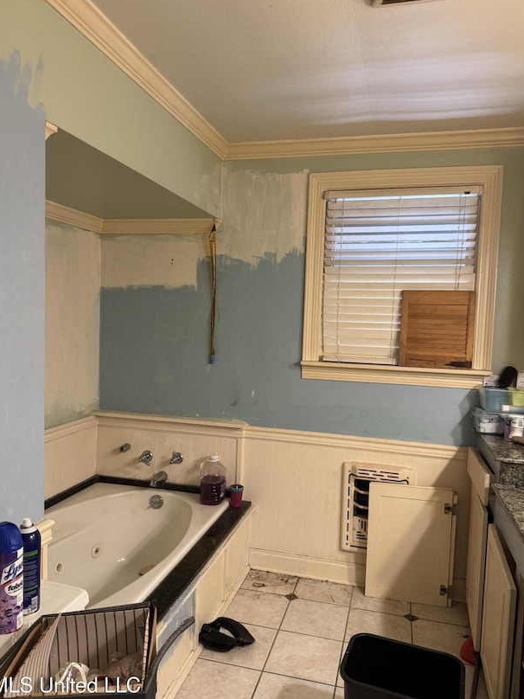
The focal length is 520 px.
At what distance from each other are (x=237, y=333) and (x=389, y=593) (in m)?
1.57

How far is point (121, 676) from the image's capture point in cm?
129

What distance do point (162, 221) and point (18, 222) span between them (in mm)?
1589

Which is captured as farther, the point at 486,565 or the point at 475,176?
the point at 475,176

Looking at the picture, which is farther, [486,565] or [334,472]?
[334,472]

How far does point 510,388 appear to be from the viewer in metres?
2.47

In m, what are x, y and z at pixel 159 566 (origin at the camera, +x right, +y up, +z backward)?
(-0.42, -0.88, -2.12)

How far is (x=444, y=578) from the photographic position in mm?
2606

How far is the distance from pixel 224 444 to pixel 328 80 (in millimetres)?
1875

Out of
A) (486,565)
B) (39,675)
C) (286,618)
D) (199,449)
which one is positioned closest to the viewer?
(39,675)

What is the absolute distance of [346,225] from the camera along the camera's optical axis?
9.00 ft

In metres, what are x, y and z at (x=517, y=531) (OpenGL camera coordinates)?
(0.78, -0.56, -1.59)

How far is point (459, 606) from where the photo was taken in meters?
2.61

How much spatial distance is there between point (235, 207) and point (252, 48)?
1.09 meters

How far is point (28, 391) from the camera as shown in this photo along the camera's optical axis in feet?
4.95

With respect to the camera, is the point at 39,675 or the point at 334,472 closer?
the point at 39,675

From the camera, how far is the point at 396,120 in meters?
2.41

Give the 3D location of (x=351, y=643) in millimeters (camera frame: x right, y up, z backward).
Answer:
(314, -1029, -1824)

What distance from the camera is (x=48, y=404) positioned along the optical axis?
8.96ft

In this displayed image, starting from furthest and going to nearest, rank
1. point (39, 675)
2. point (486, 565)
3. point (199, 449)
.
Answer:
1. point (199, 449)
2. point (486, 565)
3. point (39, 675)

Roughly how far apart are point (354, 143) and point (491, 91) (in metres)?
0.73

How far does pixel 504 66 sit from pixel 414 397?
1502mm

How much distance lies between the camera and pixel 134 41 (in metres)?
1.78
